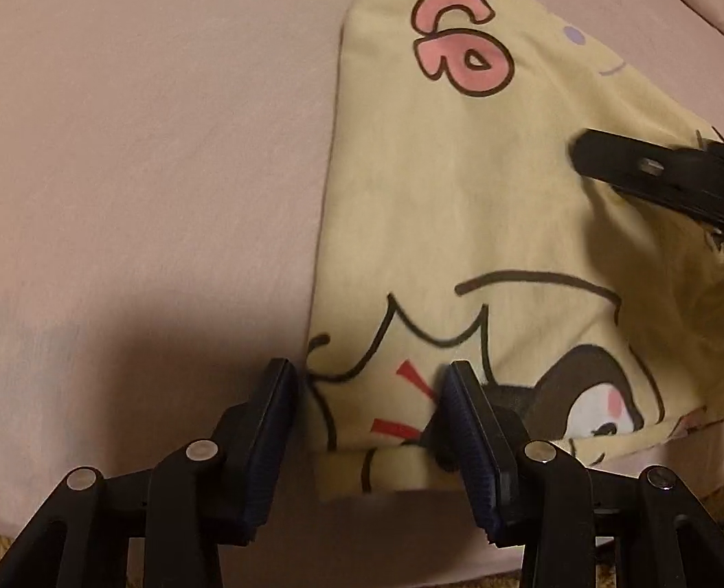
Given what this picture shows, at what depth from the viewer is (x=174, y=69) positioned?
137 mm

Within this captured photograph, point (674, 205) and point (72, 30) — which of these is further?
point (72, 30)

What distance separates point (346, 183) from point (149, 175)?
65 millimetres

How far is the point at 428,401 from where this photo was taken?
114mm

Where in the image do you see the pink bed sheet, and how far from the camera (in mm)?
[98, 122], 124 mm

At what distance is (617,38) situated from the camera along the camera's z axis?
243 millimetres

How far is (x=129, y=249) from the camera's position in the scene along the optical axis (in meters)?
0.114

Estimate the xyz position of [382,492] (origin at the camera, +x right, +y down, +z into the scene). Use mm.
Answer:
(6, 57, 112)

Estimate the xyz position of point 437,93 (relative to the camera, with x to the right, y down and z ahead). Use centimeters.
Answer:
(2.7, -7.2, 13.9)

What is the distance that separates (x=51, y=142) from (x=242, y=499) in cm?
13.9

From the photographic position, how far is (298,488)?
108 mm

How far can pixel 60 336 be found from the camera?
102 mm

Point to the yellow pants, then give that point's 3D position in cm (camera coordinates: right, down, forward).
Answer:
[483, 218], at (3.9, -2.4, 13.1)

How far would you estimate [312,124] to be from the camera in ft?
0.464

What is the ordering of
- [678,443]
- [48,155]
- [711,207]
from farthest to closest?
[678,443], [48,155], [711,207]

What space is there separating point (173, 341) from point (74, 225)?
2.06 inches

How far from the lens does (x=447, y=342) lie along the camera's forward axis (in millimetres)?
120

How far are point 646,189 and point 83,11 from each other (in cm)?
25.6

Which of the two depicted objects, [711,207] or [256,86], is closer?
[711,207]
